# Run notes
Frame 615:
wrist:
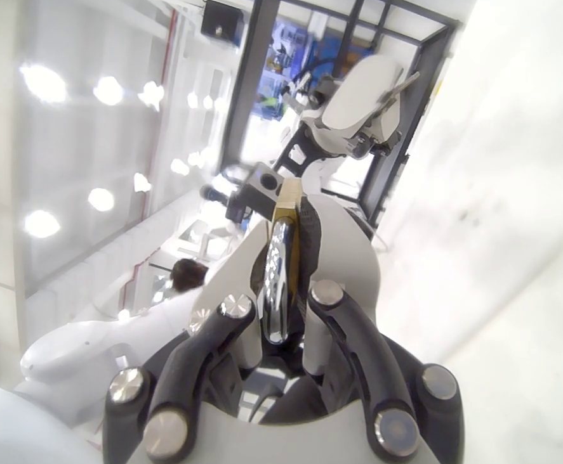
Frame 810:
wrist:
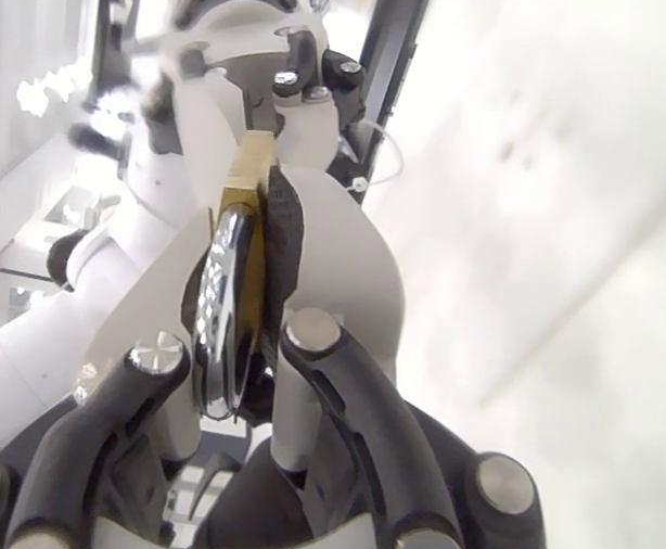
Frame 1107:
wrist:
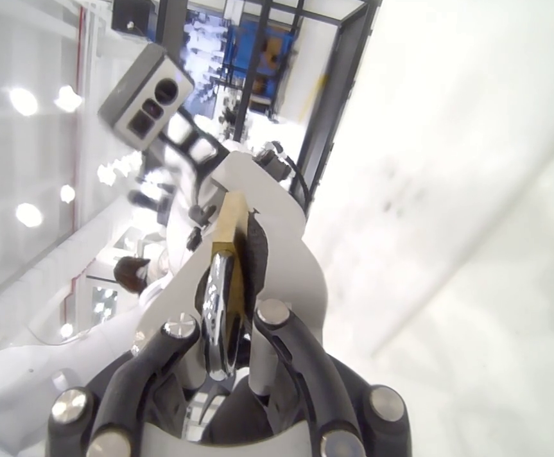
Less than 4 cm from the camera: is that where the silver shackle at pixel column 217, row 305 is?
no

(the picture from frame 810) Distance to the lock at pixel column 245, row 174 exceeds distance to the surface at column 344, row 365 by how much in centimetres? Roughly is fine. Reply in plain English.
Around 4 cm deeper.

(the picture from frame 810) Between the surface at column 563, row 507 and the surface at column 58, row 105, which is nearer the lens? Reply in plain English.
Going with the surface at column 563, row 507.

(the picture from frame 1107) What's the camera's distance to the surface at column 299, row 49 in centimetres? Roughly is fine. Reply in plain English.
The camera is 387 cm from the surface at column 299, row 49.

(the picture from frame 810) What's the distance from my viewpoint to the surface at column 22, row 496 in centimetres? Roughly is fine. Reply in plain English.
Depth: 6 cm.

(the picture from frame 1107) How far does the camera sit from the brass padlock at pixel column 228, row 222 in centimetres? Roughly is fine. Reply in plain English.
It's about 12 cm away.

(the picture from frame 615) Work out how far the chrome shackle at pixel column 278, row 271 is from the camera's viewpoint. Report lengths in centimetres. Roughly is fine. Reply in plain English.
Looks like 10 cm.

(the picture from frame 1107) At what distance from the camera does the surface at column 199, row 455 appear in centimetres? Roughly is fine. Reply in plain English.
Approximately 6 cm.

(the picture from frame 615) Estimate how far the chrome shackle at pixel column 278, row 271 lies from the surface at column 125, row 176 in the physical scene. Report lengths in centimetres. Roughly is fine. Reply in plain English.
Best guess: 614 cm.

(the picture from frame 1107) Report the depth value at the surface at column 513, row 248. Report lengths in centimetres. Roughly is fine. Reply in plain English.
Estimated at 20 cm.

